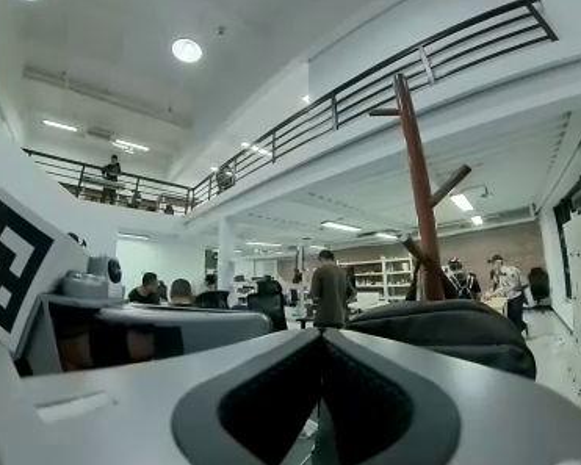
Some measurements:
So how far away from us is the backpack at (458, 329) in this picture, in metres? Digits only.
=> 0.22
What's the distance to the point at (138, 77) from the camera position, in metres? Digits only.
=> 4.49
The point at (406, 121) is less than 0.2m from camera, true? Reply YES or NO.
=> NO
The point at (243, 111) and the point at (260, 71): which is further from the camera?
=> point at (243, 111)
Work out how far the point at (279, 113) is from the camera's viewpoint. (Unit: metres) Digits only.
=> 4.87
Estimate the distance that separates the point at (304, 133) and the backpack at (458, 329). (Unit: metres) Digits only.
=> 3.34
If you stretched a string from the point at (260, 71) straight to the point at (406, 121), how long would it be, in metres? Digits only.
=> 4.69
How far is the point at (282, 144) from me, looking through this camera, in metres? Digits only.
=> 3.47
